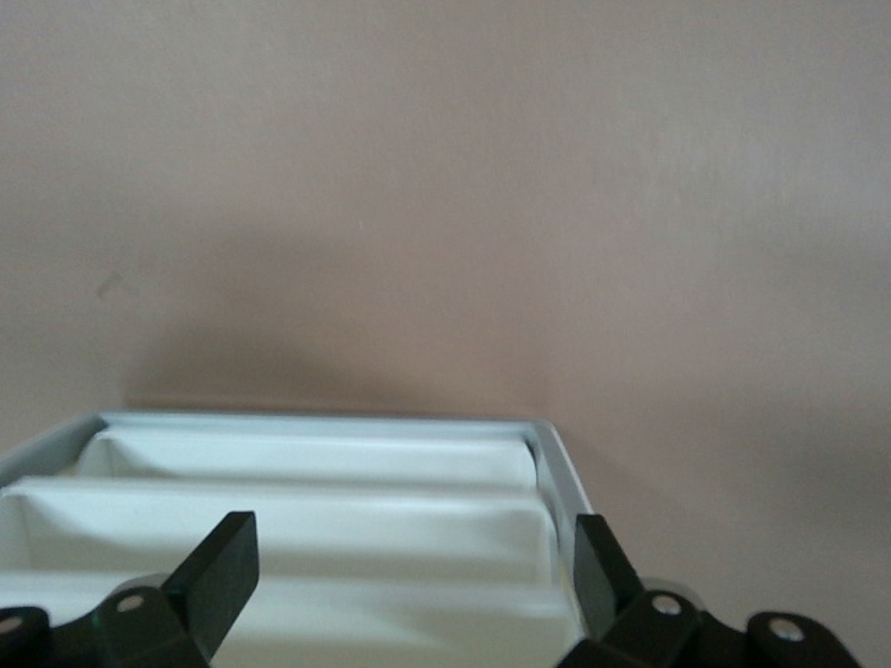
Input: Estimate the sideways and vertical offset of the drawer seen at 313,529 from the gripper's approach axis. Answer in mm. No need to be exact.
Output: 53 left, then 34 down
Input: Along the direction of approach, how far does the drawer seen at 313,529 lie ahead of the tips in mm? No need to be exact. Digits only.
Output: 84
